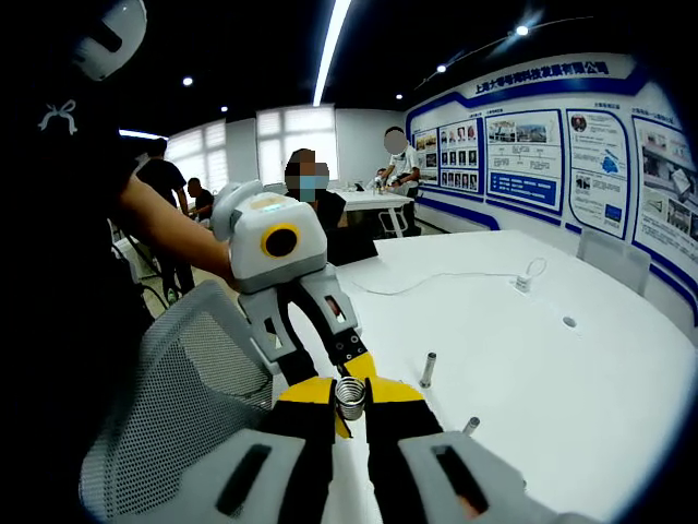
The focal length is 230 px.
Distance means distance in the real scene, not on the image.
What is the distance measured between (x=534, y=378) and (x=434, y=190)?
13.641ft

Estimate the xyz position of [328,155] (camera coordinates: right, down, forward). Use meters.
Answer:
(-0.501, -2.341, 4.258)

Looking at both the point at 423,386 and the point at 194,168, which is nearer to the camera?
the point at 423,386

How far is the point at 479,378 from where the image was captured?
27.2cm

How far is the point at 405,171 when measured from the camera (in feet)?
8.375

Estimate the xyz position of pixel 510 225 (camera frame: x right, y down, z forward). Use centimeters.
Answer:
(189.0, -53.8, 224.9)

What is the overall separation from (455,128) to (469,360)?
3627mm

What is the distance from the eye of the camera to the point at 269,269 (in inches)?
6.34

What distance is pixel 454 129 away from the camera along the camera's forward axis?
278.9 centimetres

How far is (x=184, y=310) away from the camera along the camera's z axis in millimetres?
233

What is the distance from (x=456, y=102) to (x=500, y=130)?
103.5 centimetres

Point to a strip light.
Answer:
(331, 45)

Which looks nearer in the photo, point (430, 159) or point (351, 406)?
point (351, 406)

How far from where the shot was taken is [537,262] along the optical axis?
24.99 inches

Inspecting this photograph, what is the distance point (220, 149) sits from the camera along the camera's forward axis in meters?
3.632

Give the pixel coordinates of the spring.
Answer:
(351, 391)

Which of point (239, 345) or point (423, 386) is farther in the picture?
point (239, 345)

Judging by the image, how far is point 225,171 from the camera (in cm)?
383.7

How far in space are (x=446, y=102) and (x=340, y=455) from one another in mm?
4135

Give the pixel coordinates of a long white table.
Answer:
(611, 405)
